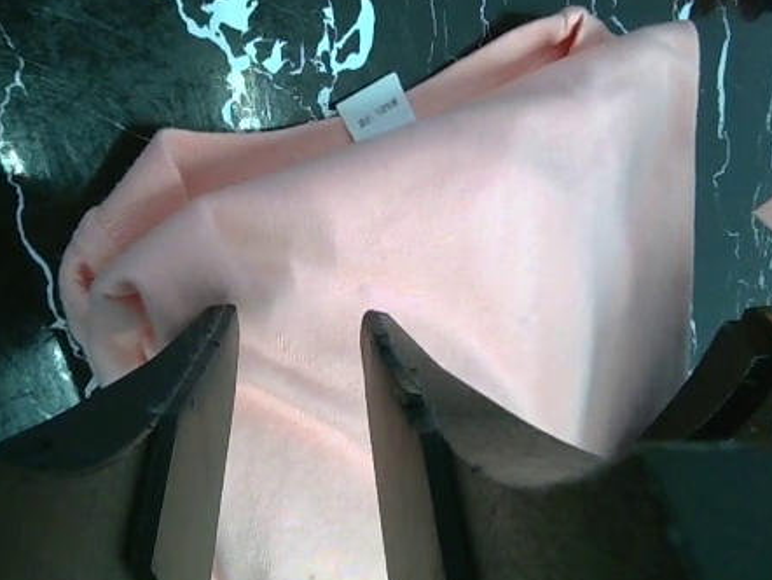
Does the hand's line of travel pass the small white label at a distance of 8.4 mm or less?
Answer:
No
Left of the end effector or right of it, where's the salmon-pink t-shirt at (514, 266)?
Answer:
Right
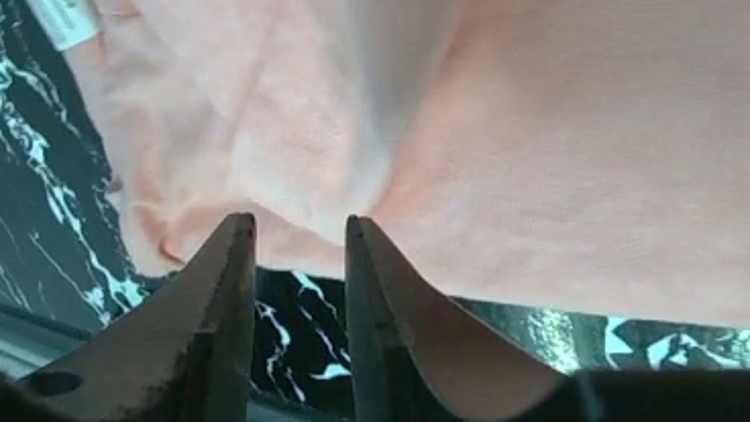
Left of the end effector or right of it, where's the white label?
Answer:
Left
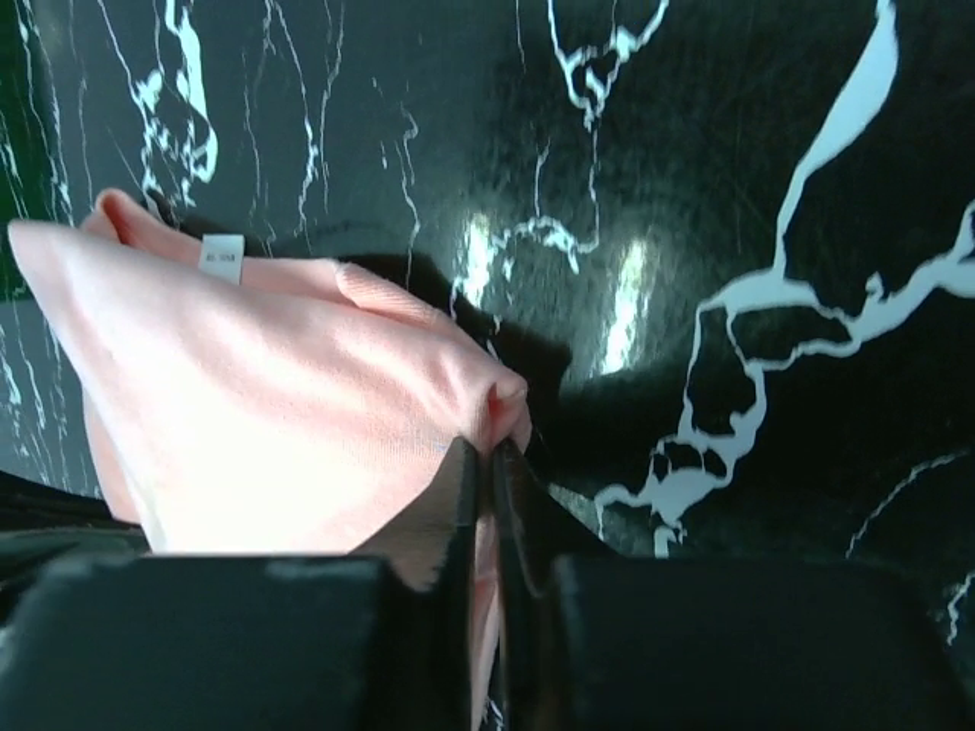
Left of the end effector or right of it, where's the small white tag at (223, 259)?
Answer:
Left
